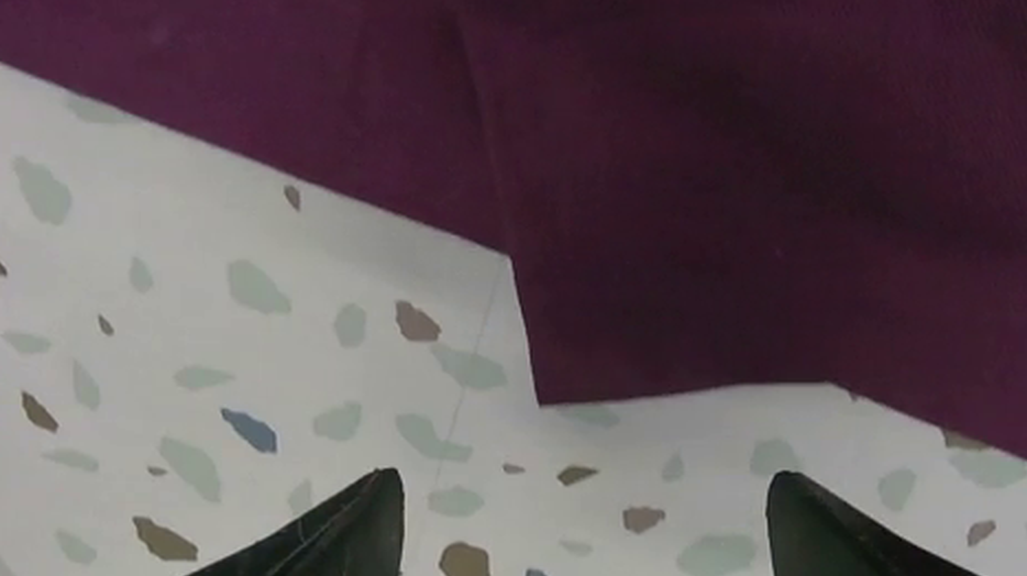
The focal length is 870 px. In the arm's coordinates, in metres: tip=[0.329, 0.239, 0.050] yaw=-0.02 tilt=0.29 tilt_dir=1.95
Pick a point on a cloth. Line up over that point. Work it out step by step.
Cloth: pixel (904, 122)
Spot straight below the gripper: (606, 366)
Error right in the image: about 0.049 m
Error up in the image: about 0.055 m
Image right, in the arm's axes = (cos(yaw), sin(yaw)) = (cos(-0.02), sin(-0.02)) = (1.000, -0.020)
Image up, in the arm's axes = (-sin(yaw), cos(yaw)) = (0.020, 1.000)
Move = error right * image right + error up * image up = 0.049 * (1.000, -0.020) + 0.055 * (0.020, 1.000) = (0.050, 0.054) m
New position = tip + move = (0.329, 0.239) + (0.050, 0.054) = (0.379, 0.293) m
Distance to move = sqrt(0.050^2 + 0.054^2) = 0.074 m
Lined up to begin with (within 0.02 m)? 0.074 >= 0.02, so no
